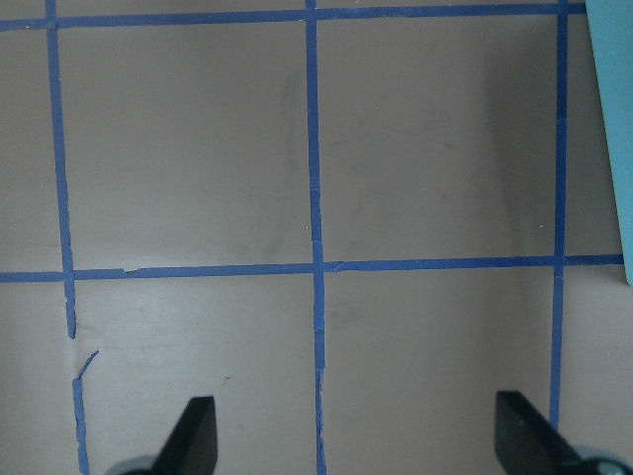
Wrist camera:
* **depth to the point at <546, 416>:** 48 centimeters
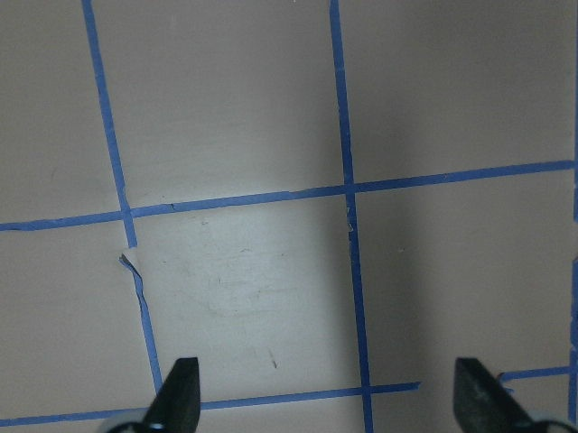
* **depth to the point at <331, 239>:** 42 centimeters
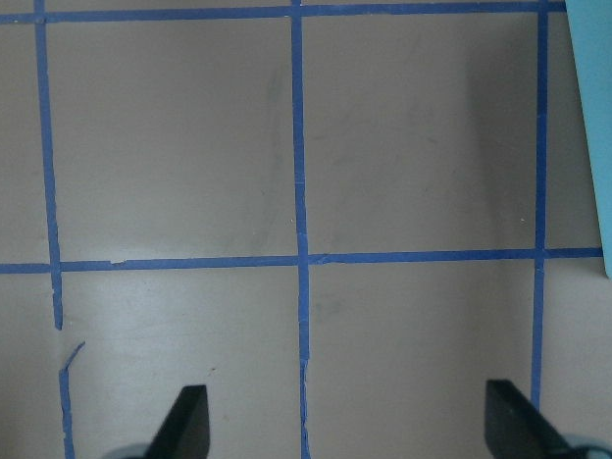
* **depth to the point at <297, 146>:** 45 centimeters
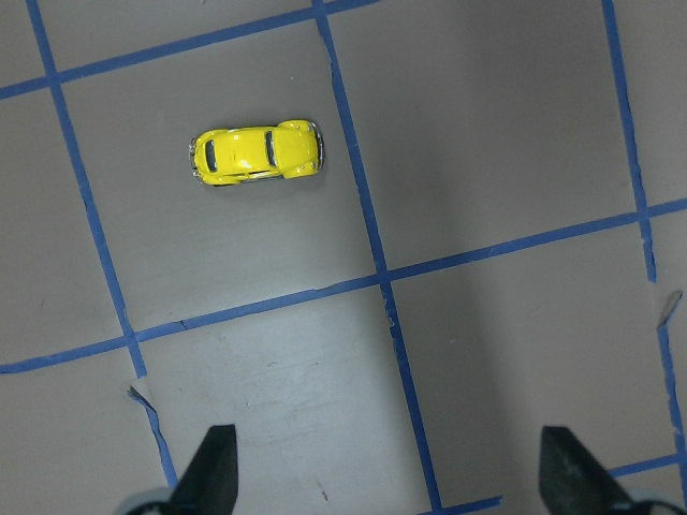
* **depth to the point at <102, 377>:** 43 centimeters
